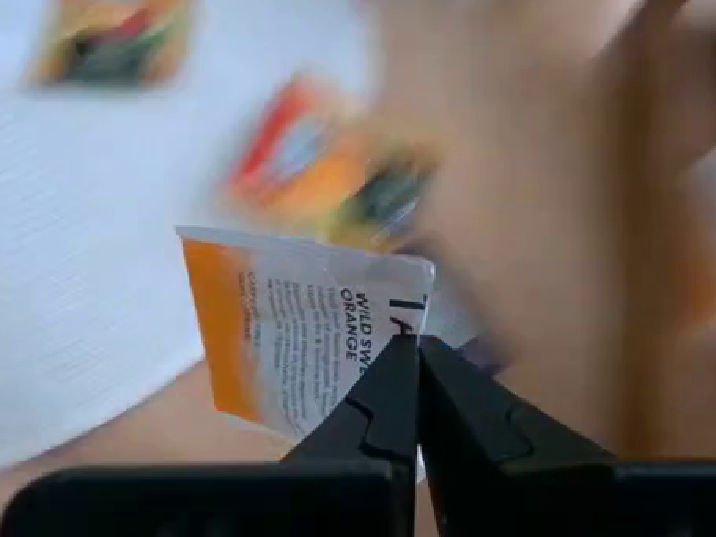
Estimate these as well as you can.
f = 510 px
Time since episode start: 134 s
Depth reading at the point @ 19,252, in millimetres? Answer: 208 millimetres
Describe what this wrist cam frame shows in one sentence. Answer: A black gripper is at a white and orange packet labelled wild sweet orange, with blurry colourful packets, a white surface and a brown surface behind it.
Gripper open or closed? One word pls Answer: Closed
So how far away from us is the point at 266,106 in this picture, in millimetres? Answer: 239 millimetres
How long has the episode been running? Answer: It has been running for 134 s.
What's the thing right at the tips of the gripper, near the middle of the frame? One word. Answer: Packet
